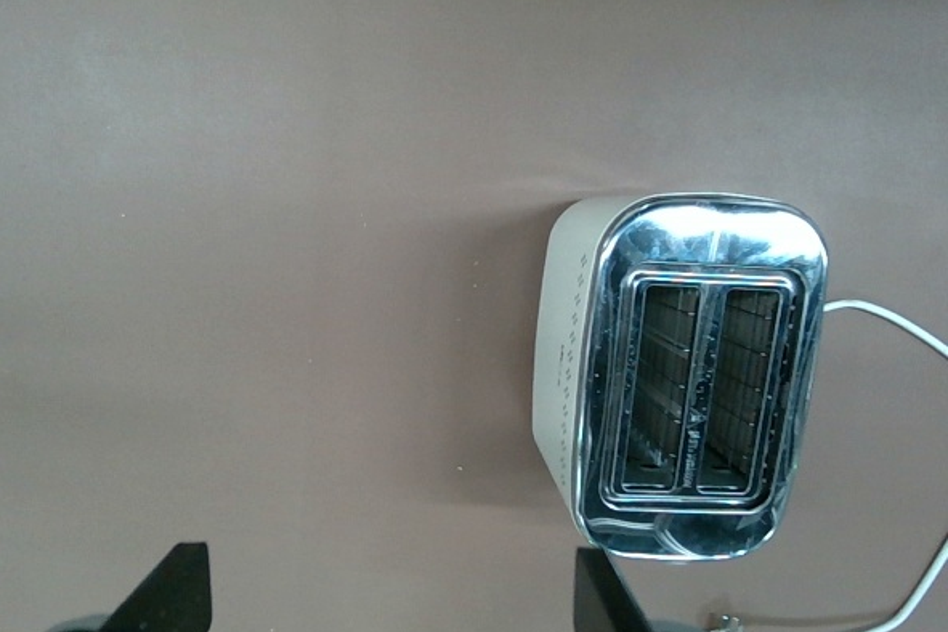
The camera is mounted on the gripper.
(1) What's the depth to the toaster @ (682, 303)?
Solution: 16.1 inches
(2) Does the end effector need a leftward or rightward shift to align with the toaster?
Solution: right
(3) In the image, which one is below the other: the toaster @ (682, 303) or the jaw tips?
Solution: the jaw tips
